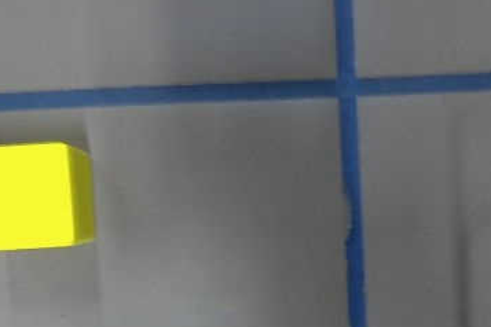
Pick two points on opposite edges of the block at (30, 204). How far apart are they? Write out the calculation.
True size ≈ 4.8 cm
Edge pixels: (26, 145), (33, 247)
Size in pixels = √((33 − 26)² + (247 − 145)²) = 102 px
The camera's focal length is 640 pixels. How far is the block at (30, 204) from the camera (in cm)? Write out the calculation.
Depth = focal length × true size ÷ size in pixels = 640 × 4.8 ÷ 102 = 30.1 cm
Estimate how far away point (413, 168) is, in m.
0.354
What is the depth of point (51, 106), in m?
0.350
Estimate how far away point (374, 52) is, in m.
0.350
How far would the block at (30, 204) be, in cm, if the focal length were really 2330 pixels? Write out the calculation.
Depth = focal length × true size ÷ size in pixels = 2330 × 4.8 ÷ 102 = 109.6 cm
